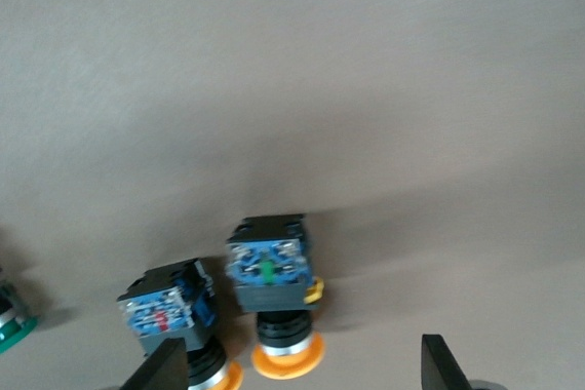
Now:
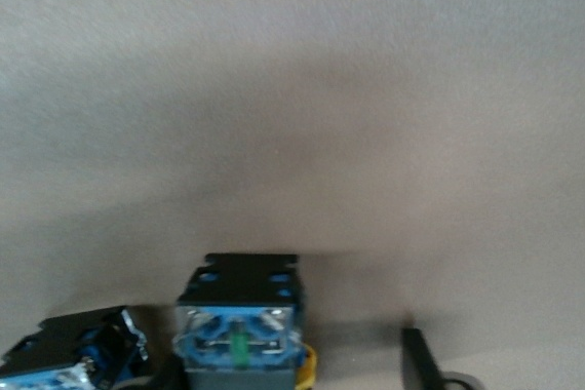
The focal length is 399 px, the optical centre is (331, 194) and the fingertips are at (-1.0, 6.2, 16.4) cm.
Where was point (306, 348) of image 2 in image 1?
[316, 277]
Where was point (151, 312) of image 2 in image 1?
[214, 262]
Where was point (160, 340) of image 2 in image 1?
[220, 280]
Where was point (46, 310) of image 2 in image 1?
[148, 263]
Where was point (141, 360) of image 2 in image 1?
[209, 296]
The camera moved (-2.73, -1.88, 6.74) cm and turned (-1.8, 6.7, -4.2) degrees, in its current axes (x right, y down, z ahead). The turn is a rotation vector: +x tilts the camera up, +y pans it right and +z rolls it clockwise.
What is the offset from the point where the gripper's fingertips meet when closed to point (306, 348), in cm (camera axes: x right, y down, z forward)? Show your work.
Same point in image 1: (316, 277)
Lens distortion: small
Corrected for the turn = (316, 277) rotated by (1.8, -6.7, 4.2) degrees = (263, 262)
Shift in y = 262 − 348 = -86 px
Pixels from centre = 262 − 194 = 68 px
Depth = (focal length × move down − pixels from centre × move ahead) / shift = (399 × (-1.88) − 68 × 6.74) / (-86) = (-750.12 − 458.32) / (-86) = -1208.44 / (-86) = 14.1 cm
Right of the camera = (x − centre x) × depth / focal length = (306 − 331) × 14.1 / 399 = -0.9 cm
Down from the camera = (y − centre y) × depth / focal length = (348 − 194) × 14.1 / 399 = 5.4 cm
Offset = (right, down, depth) − fingertips = (-0.9, 5.4, 14.1) − (-1.0, 6.2, 16.4) = (0.1, -0.8, -2.3) cm
Between the fingers? yes
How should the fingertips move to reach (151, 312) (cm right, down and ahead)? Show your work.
Same point in image 1: (214, 262)
Lens distortion: small
Corrected for the turn = (214, 262) rotated by (1.8, -6.7, 4.2) degrees = (158, 241)
Shift in y = 241 − 312 = -71 px
Pixels from centre = 241 − 194 = 47 px
Depth = (focal length × move down − pixels from centre × move ahead) / shift = (399 × (-1.88) − 47 × 6.74) / (-71) = (-750.12 − 316.78) / (-71) = -1066.9 / (-71) = 15.0 cm
Right of the camera = (x − centre x) × depth / focal length = (151 − 331) × 15.0 / 399 = -6.8 cm
Down from the camera = (y − centre y) × depth / focal length = (312 − 194) × 15.0 / 399 = 4.4 cm
Offset = (right, down, depth) − fingertips = (-6.8, 4.4, 15.0) − (-1.0, 6.2, 16.4) = (-5.8, -1.8, -1.4) cm
Between the fingers? no
